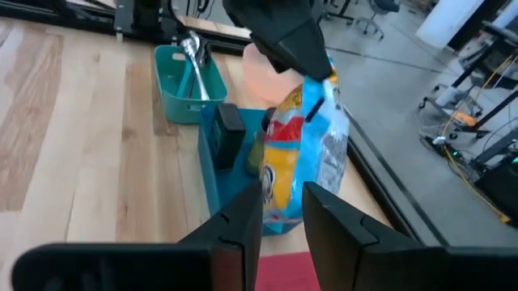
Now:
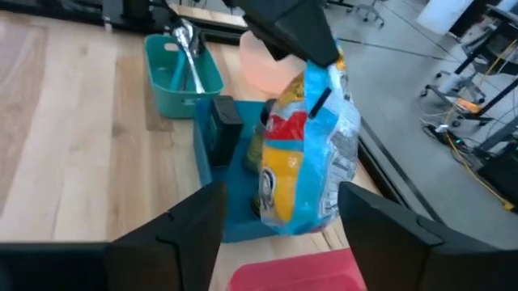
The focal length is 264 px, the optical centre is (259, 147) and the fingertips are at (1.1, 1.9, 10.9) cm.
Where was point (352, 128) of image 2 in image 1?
[342, 132]
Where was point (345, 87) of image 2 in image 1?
[337, 98]
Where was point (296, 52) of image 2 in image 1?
[295, 67]
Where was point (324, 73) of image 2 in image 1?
[320, 86]
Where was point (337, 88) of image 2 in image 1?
[330, 99]
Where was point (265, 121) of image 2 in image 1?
[265, 127]
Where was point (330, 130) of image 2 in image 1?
[323, 133]
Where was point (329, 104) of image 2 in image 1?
[323, 112]
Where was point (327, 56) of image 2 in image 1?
[321, 72]
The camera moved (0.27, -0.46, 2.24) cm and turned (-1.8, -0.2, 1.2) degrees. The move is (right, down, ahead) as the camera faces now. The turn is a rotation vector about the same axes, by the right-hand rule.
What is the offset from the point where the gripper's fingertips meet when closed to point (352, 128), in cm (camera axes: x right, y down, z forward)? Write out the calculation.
Same point in image 1: (342, 132)
Lens distortion: small
With the camera's turn undone = (342, 132) rotated by (1.8, 0.2, -1.2) degrees = (343, 122)
Disparity in x = 343 - 352 = -9 px, too small to triangulate
Estimated depth ≈ 12.3 cm
Right of the camera = (x - centre x) * depth / focal length = (352 - 259) * 12.3 / 264 = 4.3 cm
Down from the camera = (y - centre y) * depth / focal length = (128 - 147) * 12.3 / 264 = -0.9 cm
Offset = (right, down, depth) - fingertips = (4.3, -0.9, 12.3) - (1.1, 1.9, 10.9) = (3.2, -2.8, 1.4) cm
If I closed now, would that point be between the fingertips? no
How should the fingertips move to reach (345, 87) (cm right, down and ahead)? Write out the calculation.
Same point in image 1: (337, 98)
Lens distortion: small
With the camera's turn undone = (337, 98) rotated by (1.8, 0.2, -1.2) degrees = (337, 88)
Disparity in x = 337 - 345 = -8 px, too small to triangulate
Estimated depth ≈ 13.0 cm
Right of the camera = (x - centre x) * depth / focal length = (345 - 259) * 13.0 / 264 = 4.2 cm
Down from the camera = (y - centre y) * depth / focal length = (87 - 147) * 13.0 / 264 = -3.0 cm
Offset = (right, down, depth) - fingertips = (4.2, -3.0, 13.0) - (1.1, 1.9, 10.9) = (3.1, -4.9, 2.1) cm
If I closed now, would that point be between the fingertips? no
